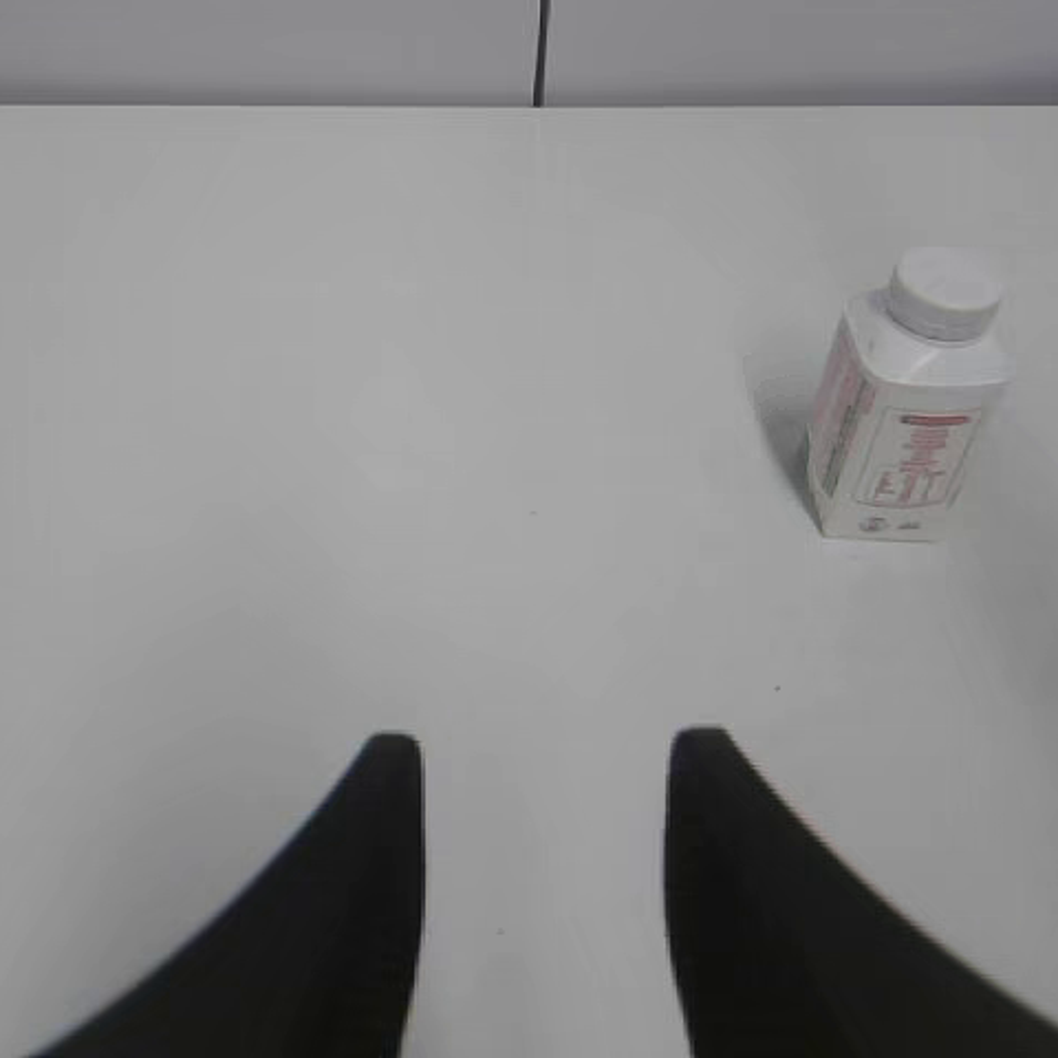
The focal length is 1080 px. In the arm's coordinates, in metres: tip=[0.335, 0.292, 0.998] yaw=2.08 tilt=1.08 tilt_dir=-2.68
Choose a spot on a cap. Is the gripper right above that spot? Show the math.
Cap: pixel (944, 292)
Spot straight below the gripper: below the image
Error right in the image ≈ 0.144 m
Error up in the image ≈ 0.235 m
Image right, in the arm's axes = (cos(yaw), sin(yaw)) = (cos(2.08), sin(2.08)) = (-0.487, 0.873)
Image up, in the arm's axes = (-sin(yaw), cos(yaw)) = (-0.873, -0.487)
Move = error right × image right + error up × image up = 0.144 × (-0.487, 0.873) + 0.235 × (-0.873, -0.487) = (-0.275, 0.011) m
New position = tip + move = (0.335, 0.292) + (-0.275, 0.011) = (0.060, 0.303) m
Distance to move = √((-0.275)² + 0.011²) = 0.275 m
Lined up (within 0.02 m)? 0.275 ≥ 0.02, so no
